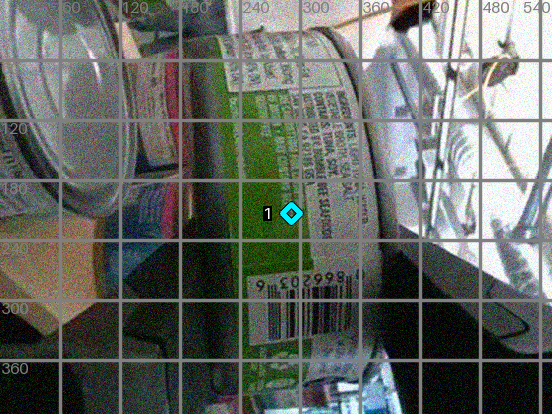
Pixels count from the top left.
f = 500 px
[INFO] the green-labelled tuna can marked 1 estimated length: 2.7in.
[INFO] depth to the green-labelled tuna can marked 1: 3.3in.
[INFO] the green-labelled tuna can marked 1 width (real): 1.3in.
